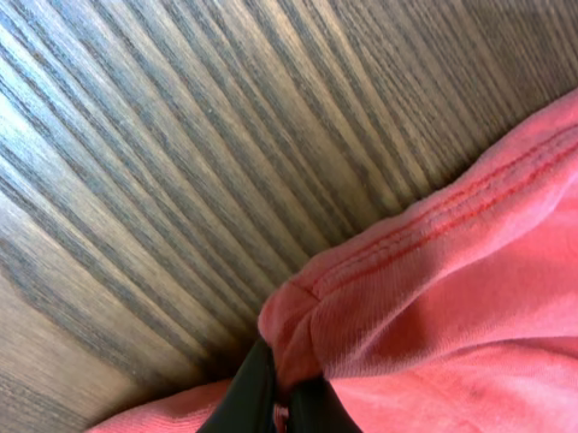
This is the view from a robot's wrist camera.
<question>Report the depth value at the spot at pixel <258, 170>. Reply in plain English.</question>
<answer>About 11.3cm.</answer>
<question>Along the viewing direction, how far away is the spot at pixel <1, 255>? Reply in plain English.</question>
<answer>11.2cm.</answer>
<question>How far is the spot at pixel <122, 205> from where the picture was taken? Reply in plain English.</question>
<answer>I'd estimate 11.1cm.</answer>
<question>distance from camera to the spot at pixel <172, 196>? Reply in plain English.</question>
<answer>11.2cm from the camera.</answer>
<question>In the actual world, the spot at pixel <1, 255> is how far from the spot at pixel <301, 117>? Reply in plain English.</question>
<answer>I get 9.5cm.</answer>
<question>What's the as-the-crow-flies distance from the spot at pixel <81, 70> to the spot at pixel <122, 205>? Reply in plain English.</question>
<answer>roughly 3.7cm</answer>
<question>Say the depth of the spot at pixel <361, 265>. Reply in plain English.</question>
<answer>Estimated at 11.5cm.</answer>
